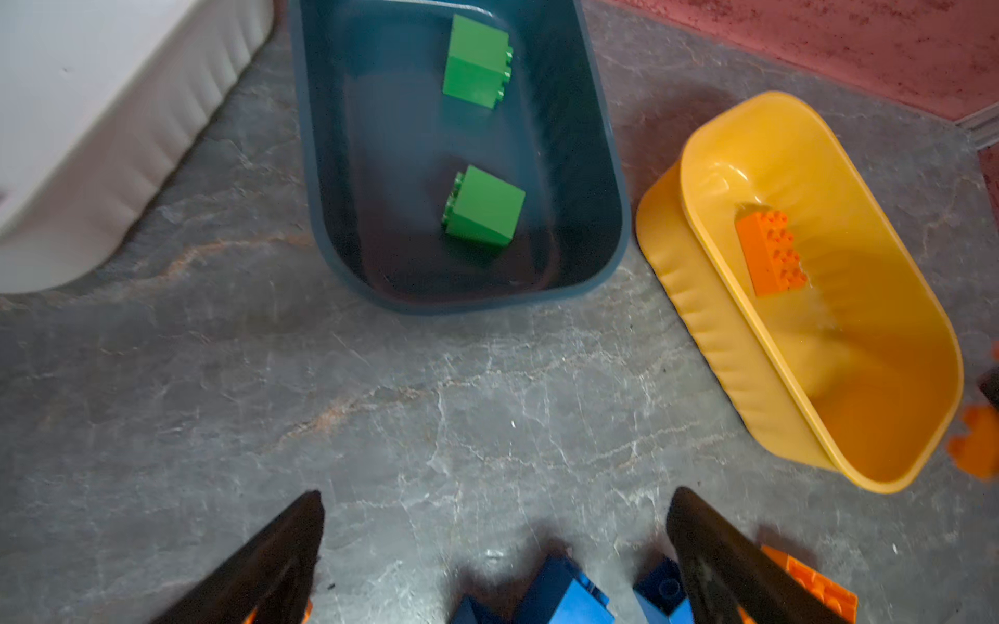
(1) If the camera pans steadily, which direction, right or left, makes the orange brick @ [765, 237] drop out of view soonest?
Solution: left
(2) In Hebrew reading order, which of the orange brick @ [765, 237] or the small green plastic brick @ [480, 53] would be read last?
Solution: the small green plastic brick
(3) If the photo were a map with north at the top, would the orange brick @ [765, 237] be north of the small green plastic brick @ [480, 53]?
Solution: no
